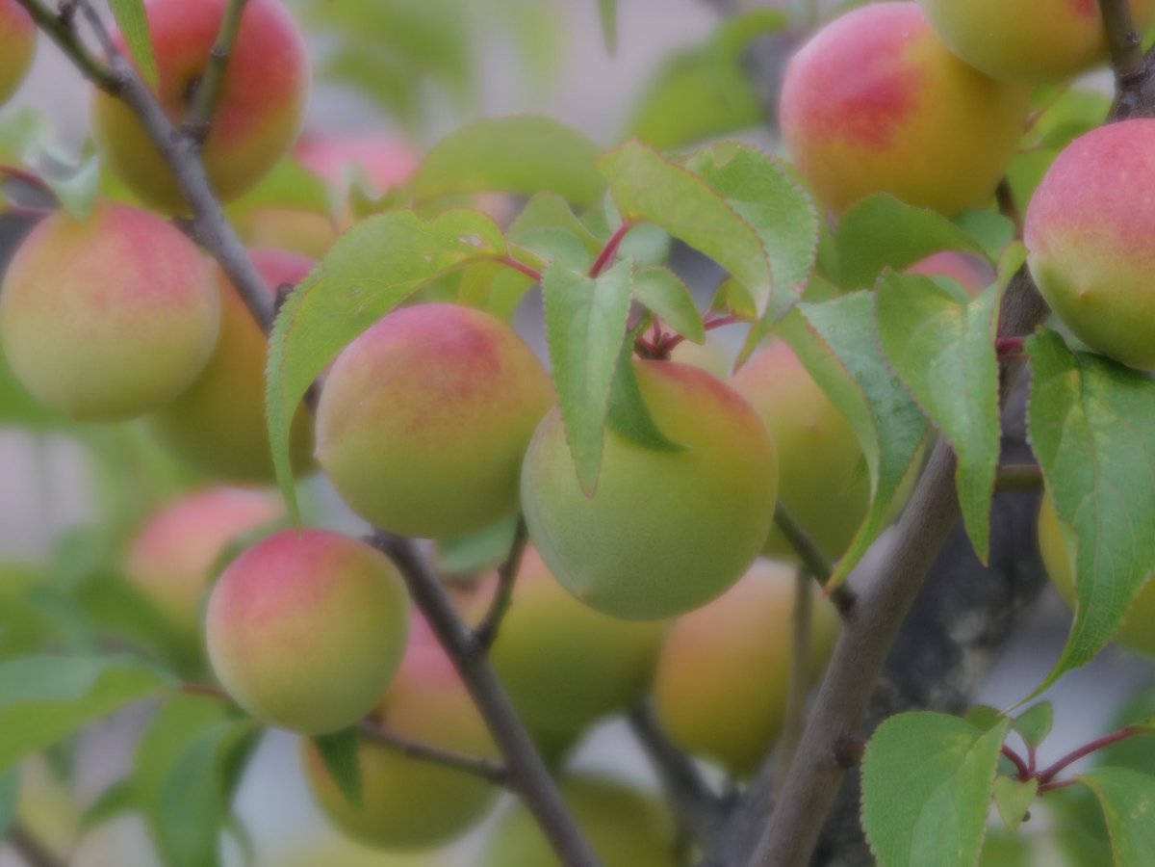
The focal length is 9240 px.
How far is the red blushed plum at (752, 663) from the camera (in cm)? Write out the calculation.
Edge pixels: (793, 567), (681, 747)
Actual size ≈ 3.5 cm
Size in the image = √((793 − 681)² + (747 − 567)²) = 212 px
Distance = focal length × actual size / size in the image = 9240 × 3.5 / 212 = 152.5 cm
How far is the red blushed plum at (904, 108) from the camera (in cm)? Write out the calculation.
Edge pixels: (779, 108), (1028, 108)
Actual size ≈ 3.9 cm
Size in the image = 1028 − 779 = 249 px
Distance = focal length × actual size / size in the image = 9240 × 3.9 / 249 = 144.7 cm
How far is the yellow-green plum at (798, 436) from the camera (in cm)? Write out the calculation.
Edge pixels: (756, 352), (842, 556)
Actual size ≈ 3.5 cm
Size in the image = √((842 − 756)² + (556 − 352)²) = 221 px
Distance = focal length × actual size / size in the image = 9240 × 3.5 / 221 = 146.3 cm
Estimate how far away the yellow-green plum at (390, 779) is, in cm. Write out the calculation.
Edge pixels: (463, 683), (337, 828)
Actual size ≈ 3.1 cm
Size in the image = √((463 − 337)² + (828 − 683)²) = 192 px
Distance = focal length × actual size / size in the image = 9240 × 3.1 / 192 = 149.2 cm
